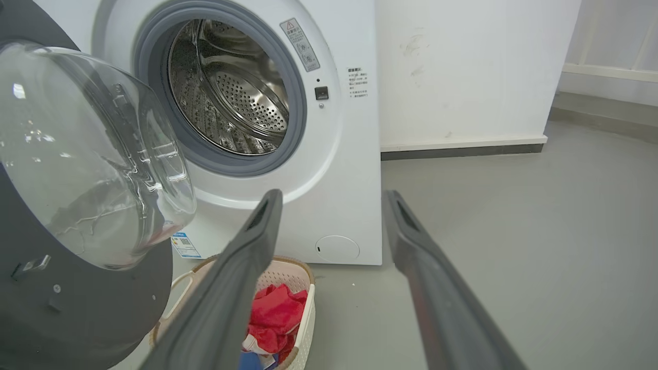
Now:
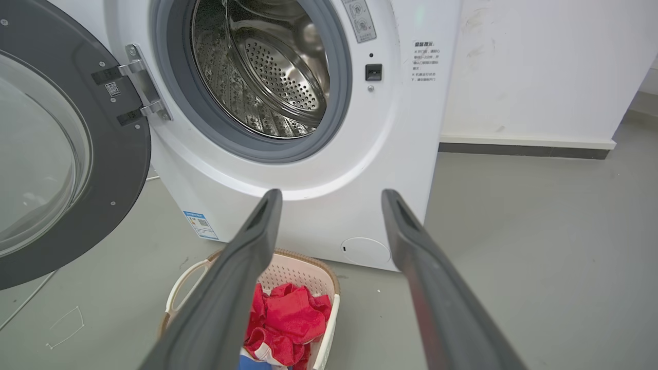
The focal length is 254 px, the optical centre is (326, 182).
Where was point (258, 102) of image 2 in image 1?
[231, 126]
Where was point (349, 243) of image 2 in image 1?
[322, 243]
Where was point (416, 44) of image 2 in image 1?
[349, 70]
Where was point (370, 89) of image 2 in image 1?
[321, 106]
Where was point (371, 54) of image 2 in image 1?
[318, 79]
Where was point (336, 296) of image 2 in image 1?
[311, 285]
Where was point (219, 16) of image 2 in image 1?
[191, 54]
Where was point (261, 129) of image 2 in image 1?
[235, 150]
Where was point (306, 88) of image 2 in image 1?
[274, 112]
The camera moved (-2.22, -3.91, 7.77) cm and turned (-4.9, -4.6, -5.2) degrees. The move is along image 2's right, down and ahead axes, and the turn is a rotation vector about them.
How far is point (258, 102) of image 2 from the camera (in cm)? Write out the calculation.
Match in image 1: (231, 126)
Lens distortion: small
Without the rotation = (231, 126) rotated by (4.9, 4.6, 5.2) degrees = (258, 97)
Shift in y = 97 - 102 = -5 px, too small to triangulate
Depth ~ 72.0 cm
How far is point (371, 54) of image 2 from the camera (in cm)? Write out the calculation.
Match in image 1: (318, 79)
Lens distortion: small
Without the rotation = (318, 79) rotated by (4.9, 4.6, 5.2) degrees = (349, 53)
Shift in x = 349 - 371 = -22 px
Pixels from centre = 349 - 326 = 23 px
Depth = (focal length * move right - pixels from centre * move ahead) / shift = (254 * (-2.22) - 23 * 7.77) / (-22) = (-563.88 - 178.71) / (-22) = -742.59 / (-22) = 33.8 cm
